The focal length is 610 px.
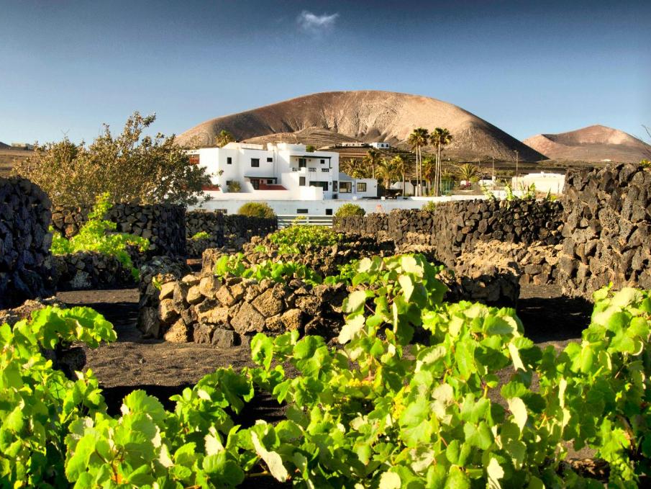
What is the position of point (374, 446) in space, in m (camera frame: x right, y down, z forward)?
(0.22, 0.93, 2.79)

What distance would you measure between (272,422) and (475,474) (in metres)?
2.77

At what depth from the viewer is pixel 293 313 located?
6.96 m

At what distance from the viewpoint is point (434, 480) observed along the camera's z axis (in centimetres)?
203

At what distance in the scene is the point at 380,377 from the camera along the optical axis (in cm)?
286

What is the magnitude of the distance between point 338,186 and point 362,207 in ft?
62.8

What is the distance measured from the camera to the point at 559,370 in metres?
2.63

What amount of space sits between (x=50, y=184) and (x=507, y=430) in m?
26.4

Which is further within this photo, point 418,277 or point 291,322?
point 291,322

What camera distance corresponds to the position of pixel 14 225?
10.1 meters

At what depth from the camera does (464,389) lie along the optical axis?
7.16 feet

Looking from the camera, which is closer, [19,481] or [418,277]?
[19,481]

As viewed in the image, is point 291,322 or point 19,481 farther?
point 291,322

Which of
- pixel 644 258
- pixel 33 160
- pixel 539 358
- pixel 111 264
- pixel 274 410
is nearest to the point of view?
pixel 539 358

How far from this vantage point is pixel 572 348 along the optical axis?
269 centimetres

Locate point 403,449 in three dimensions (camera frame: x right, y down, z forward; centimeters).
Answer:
(34, 88, 262)

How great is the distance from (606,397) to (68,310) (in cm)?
297

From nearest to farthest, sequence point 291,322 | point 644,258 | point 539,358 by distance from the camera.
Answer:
1. point 539,358
2. point 291,322
3. point 644,258

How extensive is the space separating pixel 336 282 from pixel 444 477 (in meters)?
5.52

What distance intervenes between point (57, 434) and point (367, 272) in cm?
149

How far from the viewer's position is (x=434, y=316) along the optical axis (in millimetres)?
2720

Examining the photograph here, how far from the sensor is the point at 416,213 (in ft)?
83.4

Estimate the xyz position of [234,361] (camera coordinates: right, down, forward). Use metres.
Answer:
(-0.92, 1.18, 6.18)
